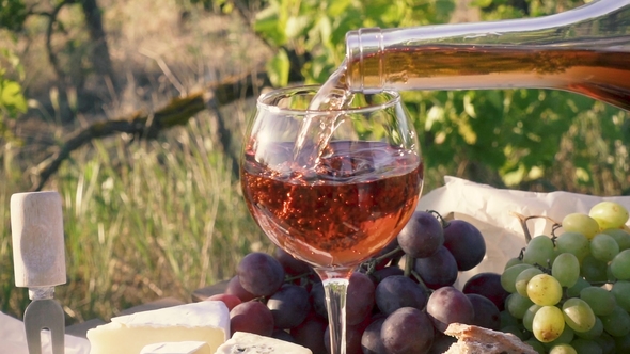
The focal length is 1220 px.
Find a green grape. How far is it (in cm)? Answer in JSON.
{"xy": [599, 300], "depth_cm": 62.1}
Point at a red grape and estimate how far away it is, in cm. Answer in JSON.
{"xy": [398, 294], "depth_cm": 63.0}
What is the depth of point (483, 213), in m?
0.744
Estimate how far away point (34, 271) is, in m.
0.600
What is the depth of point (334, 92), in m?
0.578
